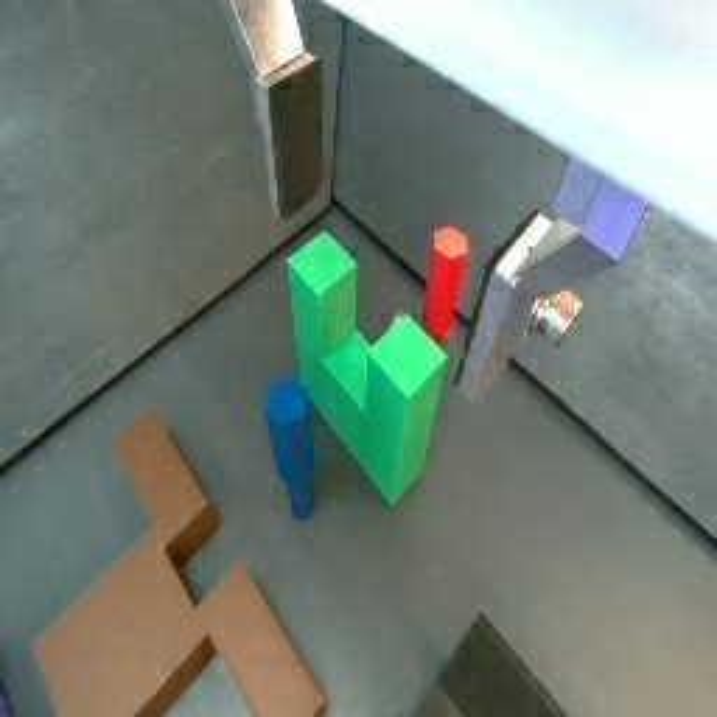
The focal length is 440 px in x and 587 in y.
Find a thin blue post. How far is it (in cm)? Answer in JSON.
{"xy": [287, 399], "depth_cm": 21.5}
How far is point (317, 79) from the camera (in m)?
0.129
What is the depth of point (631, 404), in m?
0.302
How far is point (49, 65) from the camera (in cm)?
30.0
